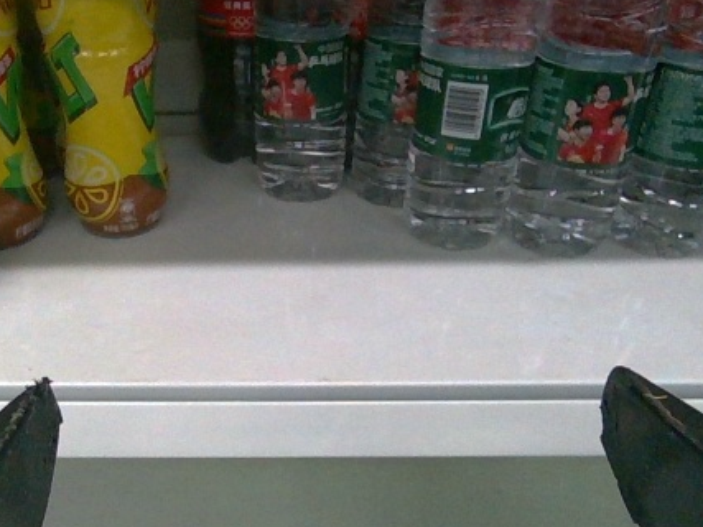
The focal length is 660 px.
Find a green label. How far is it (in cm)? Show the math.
Location: (473, 107)
Opposite edges: (418, 106), (523, 116)
Size in the image = √((523 − 418)² + (116 − 106)²) = 105 px
Physical size ≈ 5.9 cm
Distance from the camera = focal length × physical size / size in the image = 660 × 5.9 / 105 = 37.1 cm
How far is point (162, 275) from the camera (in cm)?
39.4
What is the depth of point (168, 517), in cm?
53.1
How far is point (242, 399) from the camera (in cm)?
31.5
